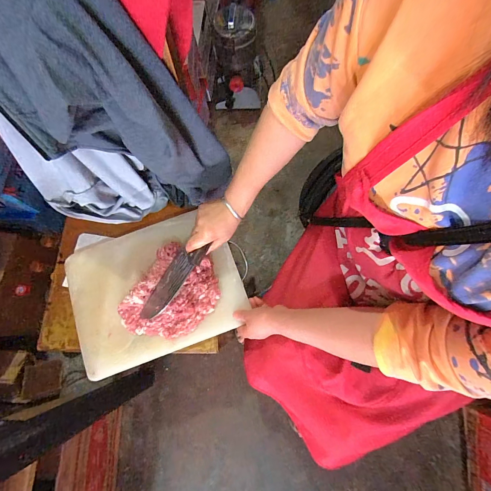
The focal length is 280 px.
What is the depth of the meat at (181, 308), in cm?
57.5
